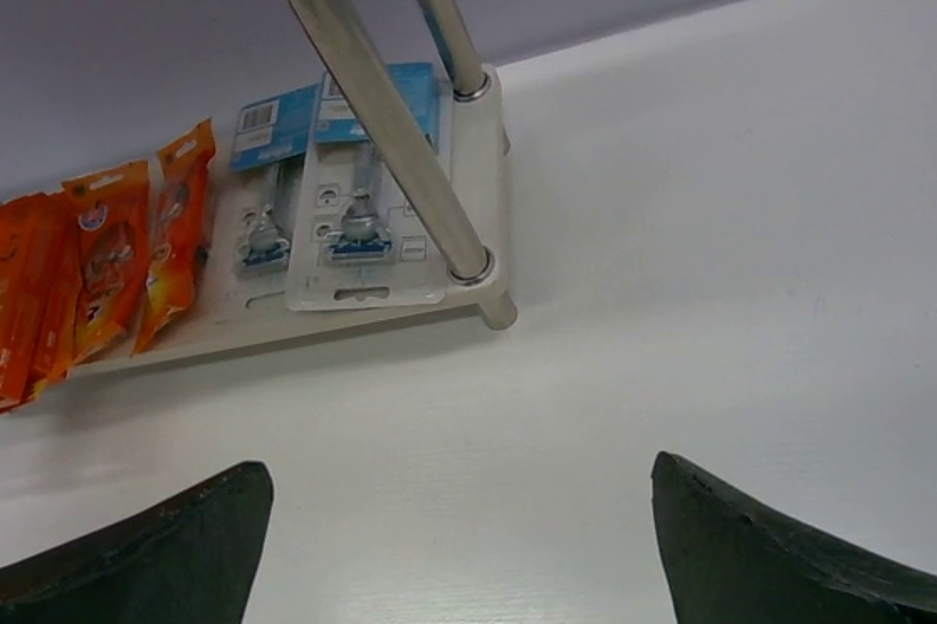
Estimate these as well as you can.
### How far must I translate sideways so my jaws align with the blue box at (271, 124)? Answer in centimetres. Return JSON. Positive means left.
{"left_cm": 15.1}

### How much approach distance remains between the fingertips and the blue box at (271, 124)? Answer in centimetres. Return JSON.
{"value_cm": 39.1}

